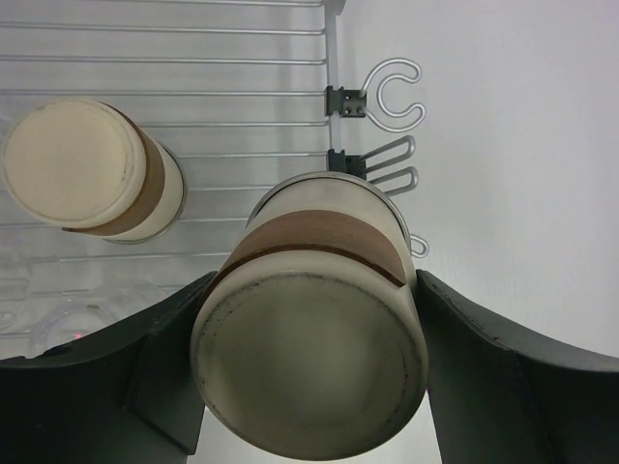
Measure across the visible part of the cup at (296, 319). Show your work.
Physical size ≈ 5.7 cm
Endpoints: (193, 335), (413, 303)
Size in pixels = √((413 − 193)² + (335 − 303)²) = 222 px
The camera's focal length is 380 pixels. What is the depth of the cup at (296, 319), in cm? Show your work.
Depth = focal length × physical size ÷ size in pixels = 380 × 5.7 ÷ 222 = 9.8 cm
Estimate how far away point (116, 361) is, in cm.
7.2
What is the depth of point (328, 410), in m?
0.100
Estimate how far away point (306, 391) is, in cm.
9.9
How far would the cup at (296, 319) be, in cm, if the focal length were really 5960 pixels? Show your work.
Depth = focal length × physical size ÷ size in pixels = 5960 × 5.7 ÷ 222 = 153.0 cm
